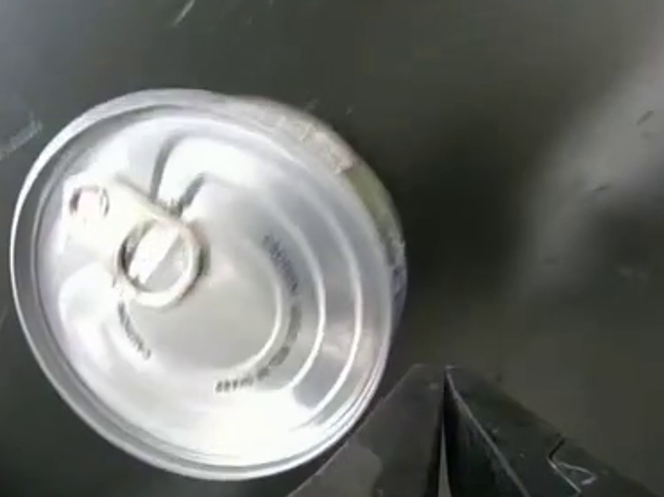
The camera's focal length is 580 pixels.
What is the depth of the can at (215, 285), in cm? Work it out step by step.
Real size ≈ 9.2 cm
Opposite edges: (12, 252), (398, 316)
Size in pixels = sqrt((398 - 12)^2 + (316 - 252)^2) = 391 px
Distance = focal length * real size / size in pixels = 580 * 9.2 / 391 = 13.6 cm
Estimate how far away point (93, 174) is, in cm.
12.3
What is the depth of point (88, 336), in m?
0.14
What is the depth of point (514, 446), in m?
0.07
